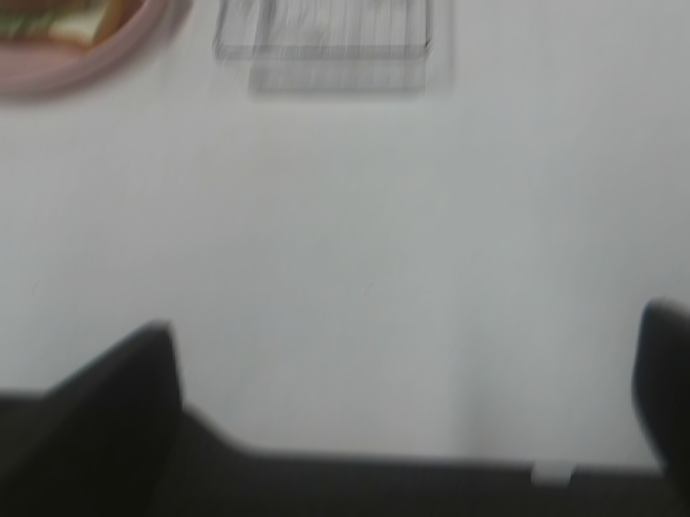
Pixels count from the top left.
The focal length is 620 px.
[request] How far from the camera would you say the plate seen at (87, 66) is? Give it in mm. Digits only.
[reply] 410
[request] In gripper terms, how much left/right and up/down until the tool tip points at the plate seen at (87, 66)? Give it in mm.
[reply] left by 196 and up by 6
